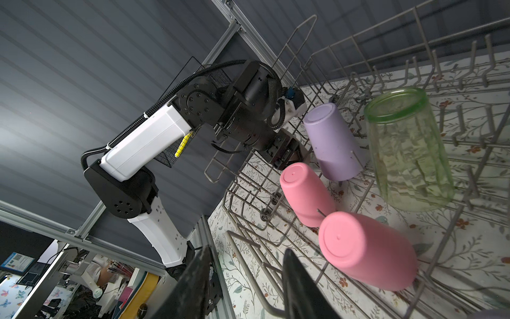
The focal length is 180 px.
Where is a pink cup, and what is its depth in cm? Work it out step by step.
Pixel: (364, 247)
Edges: (354, 278), (381, 223)
Apparent span = √((381 − 354)² + (278 − 223)²) = 61 px
Actual span ≈ 6.7 cm
Distance = focal length × actual span / apparent span = 180 × 6.7 / 61 = 19.8 cm
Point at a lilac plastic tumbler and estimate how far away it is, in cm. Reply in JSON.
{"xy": [337, 150], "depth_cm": 31.7}
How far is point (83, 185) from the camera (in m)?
0.665
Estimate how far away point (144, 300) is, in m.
0.780
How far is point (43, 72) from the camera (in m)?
0.567
